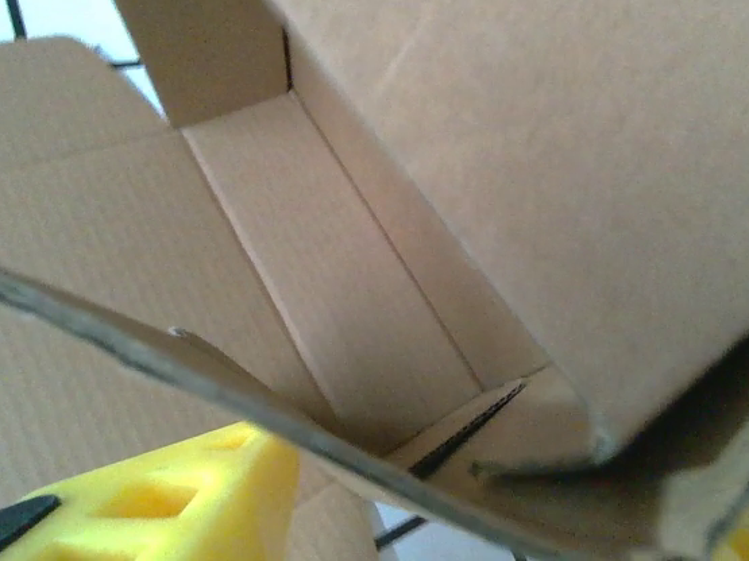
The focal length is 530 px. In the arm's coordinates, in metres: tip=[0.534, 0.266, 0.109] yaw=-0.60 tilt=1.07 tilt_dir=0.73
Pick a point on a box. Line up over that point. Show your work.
Box: at (594, 116)
Going straight down, the gripper lands at: (429, 439)
Offset right in the image ≈ -0.008 m, ignoring height (the point only appears right of the landing spot because of the viewpoint)
Offset up in the image ≈ 0.019 m
Image right, in the arm's axes = (cos(yaw), sin(yaw)) = (cos(-0.60), sin(-0.60)) = (0.825, -0.565)
Image up, in the arm's axes = (-sin(yaw), cos(yaw)) = (0.565, 0.825)
Move = offset right * image right + offset up * image up = -0.008 * (0.825, -0.565) + 0.019 * (0.565, 0.825) = (0.004, 0.020) m
New position = tip + move = (0.534, 0.266) + (0.004, 0.020) = (0.538, 0.286) m
Distance to move = sqrt(0.004^2 + 0.020^2) = 0.02040 m
Already lined up (within 0.02 m)? 0.02040 >= 0.02, so no
